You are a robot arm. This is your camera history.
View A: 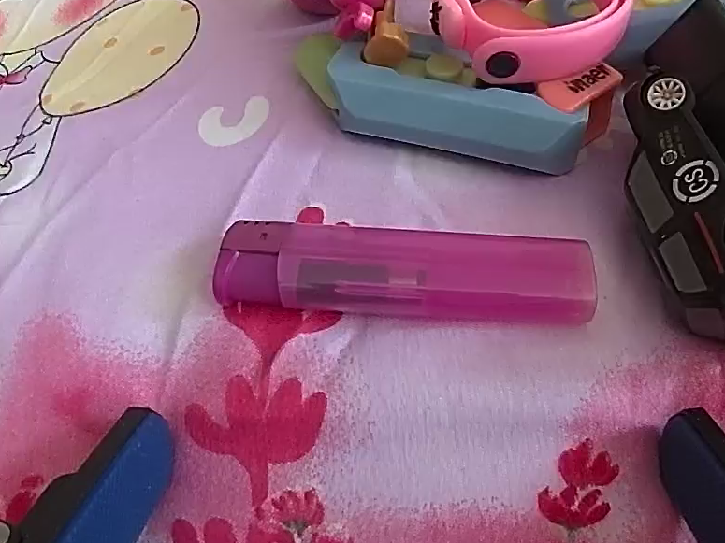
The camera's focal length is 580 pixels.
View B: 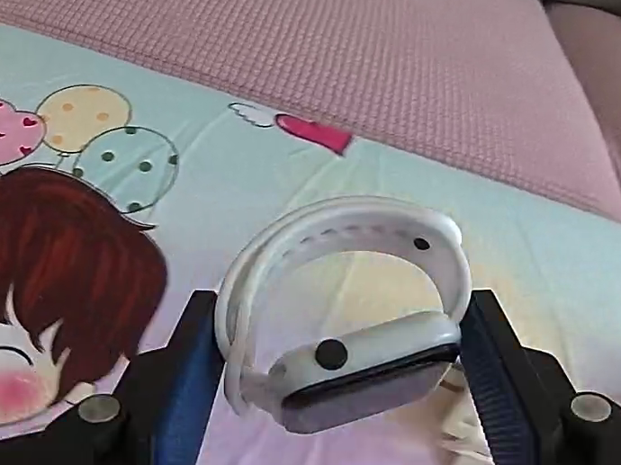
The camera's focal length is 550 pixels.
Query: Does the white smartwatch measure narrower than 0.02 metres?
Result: no
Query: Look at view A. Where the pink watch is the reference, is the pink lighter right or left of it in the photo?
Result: left
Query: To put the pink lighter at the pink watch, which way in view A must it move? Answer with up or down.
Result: up
